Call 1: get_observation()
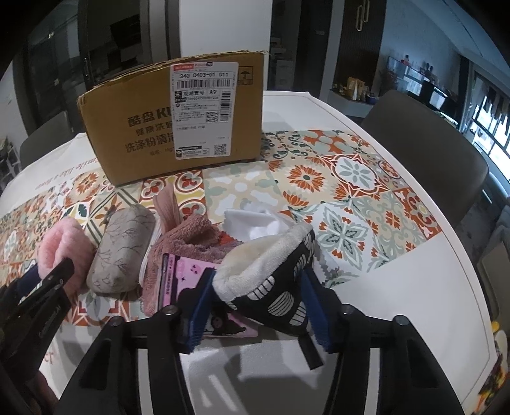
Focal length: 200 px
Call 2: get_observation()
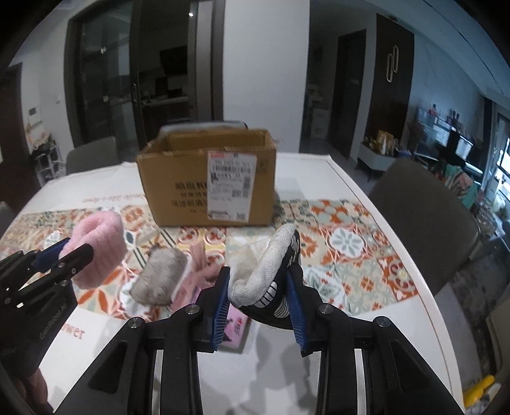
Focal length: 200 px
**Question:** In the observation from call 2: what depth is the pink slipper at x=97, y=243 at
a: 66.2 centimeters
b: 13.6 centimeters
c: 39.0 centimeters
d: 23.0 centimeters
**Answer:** b

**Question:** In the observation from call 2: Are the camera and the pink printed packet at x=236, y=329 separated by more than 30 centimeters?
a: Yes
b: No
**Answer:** b

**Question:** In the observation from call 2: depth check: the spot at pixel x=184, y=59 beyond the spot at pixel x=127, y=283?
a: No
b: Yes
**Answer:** b

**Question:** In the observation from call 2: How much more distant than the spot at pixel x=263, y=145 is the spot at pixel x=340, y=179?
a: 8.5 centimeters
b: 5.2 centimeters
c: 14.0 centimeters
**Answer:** c

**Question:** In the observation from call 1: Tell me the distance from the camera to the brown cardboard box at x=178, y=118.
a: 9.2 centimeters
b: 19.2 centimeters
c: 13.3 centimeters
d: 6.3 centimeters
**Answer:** b

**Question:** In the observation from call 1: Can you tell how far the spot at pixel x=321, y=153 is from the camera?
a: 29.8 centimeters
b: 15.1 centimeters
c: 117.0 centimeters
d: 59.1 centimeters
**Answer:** a

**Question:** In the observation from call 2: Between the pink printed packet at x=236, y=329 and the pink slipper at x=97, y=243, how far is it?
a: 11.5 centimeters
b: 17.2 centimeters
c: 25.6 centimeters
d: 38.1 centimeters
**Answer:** b

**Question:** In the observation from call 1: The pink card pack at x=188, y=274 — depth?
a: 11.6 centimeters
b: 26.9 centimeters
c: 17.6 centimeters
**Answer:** a

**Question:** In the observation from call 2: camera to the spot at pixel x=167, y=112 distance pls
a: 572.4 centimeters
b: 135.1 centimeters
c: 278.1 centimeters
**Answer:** c

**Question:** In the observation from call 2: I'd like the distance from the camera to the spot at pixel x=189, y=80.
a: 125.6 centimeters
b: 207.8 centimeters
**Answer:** a

